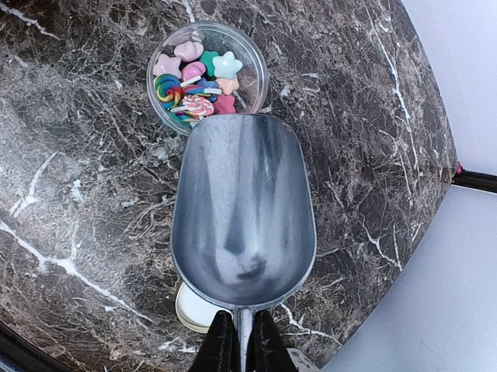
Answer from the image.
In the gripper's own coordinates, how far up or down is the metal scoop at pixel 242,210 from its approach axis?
32 millimetres up
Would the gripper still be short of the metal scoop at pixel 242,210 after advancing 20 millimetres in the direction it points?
yep
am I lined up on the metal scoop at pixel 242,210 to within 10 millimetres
nope
